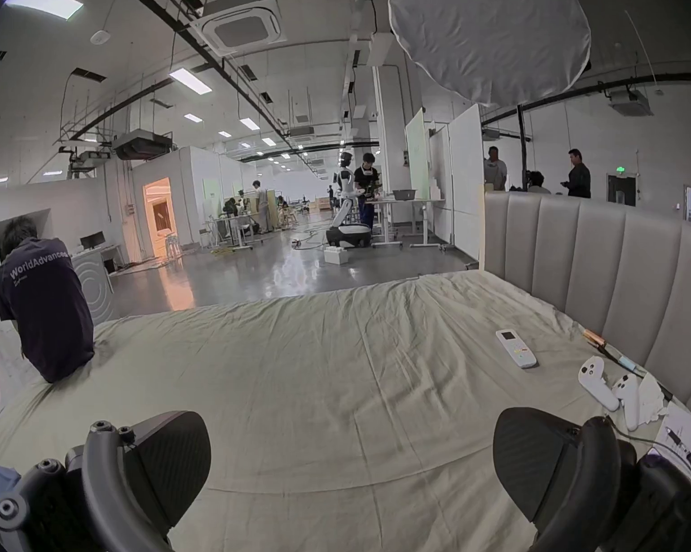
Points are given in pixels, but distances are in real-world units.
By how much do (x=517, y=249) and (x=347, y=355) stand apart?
0.706 meters

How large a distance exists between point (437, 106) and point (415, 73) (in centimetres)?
101.8

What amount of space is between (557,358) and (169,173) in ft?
26.585

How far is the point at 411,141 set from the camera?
4.037 meters

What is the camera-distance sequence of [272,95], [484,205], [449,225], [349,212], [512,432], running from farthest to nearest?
[272,95], [349,212], [449,225], [484,205], [512,432]

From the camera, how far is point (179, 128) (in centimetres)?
563.7

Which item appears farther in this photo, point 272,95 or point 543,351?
point 272,95

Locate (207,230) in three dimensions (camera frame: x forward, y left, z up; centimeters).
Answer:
(620.1, 373.1, 127.1)

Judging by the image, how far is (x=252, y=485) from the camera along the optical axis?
0.268 metres

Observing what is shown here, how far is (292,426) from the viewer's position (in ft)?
1.266

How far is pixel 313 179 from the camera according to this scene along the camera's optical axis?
6.630 meters

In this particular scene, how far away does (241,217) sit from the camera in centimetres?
612.5

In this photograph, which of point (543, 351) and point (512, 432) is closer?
point (512, 432)

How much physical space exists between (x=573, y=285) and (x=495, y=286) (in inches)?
12.61

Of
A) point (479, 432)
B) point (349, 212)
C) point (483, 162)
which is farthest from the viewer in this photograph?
point (349, 212)

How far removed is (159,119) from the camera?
495.6 centimetres

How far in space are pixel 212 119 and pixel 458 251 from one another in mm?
7381

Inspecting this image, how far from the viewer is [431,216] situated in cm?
440.0

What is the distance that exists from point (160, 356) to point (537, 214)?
4.129 ft

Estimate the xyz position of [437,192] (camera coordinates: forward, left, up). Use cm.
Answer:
(353.7, -136.6, 126.4)

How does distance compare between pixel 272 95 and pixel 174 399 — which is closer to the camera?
pixel 174 399

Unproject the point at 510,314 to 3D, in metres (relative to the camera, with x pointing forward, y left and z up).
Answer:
(0.643, -0.485, -0.108)

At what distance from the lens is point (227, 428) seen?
0.376 metres
